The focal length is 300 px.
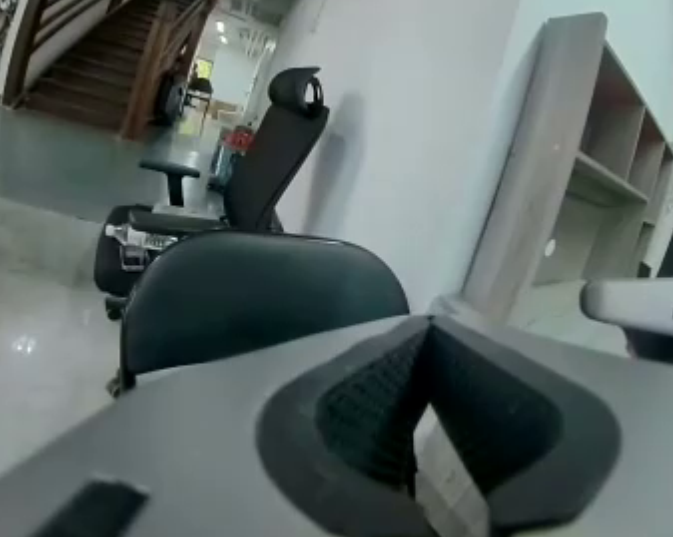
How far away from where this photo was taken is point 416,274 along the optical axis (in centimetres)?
61.3

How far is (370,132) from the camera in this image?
0.820 m

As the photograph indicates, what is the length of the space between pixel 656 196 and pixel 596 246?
14.07 inches

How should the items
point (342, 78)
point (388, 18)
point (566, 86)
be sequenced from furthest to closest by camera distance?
point (342, 78) > point (388, 18) > point (566, 86)

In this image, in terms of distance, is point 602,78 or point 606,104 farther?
point 606,104

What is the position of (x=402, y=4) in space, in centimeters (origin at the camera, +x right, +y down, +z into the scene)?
(16.1, -81.7, 69.3)

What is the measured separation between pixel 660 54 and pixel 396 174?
1.167m

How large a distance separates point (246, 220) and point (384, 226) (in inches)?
19.27

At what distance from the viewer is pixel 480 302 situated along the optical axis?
0.547 meters

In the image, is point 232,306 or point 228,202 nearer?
point 232,306

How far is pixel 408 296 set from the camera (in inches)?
25.18

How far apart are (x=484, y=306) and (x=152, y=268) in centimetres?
53.0

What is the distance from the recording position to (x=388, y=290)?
519mm

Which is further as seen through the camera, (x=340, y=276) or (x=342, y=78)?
(x=342, y=78)

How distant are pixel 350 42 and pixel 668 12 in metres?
1.412

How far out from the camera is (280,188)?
35.56 inches

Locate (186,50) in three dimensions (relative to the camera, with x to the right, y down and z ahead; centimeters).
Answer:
(-229.0, -276.6, 346.2)

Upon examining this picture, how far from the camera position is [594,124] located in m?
0.509

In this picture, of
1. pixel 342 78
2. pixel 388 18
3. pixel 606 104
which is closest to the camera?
pixel 606 104

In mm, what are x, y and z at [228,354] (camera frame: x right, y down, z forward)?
(-150, 122, 445)

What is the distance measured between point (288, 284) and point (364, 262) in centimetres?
12.6

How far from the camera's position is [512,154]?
0.460 metres

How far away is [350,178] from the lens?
0.924 meters
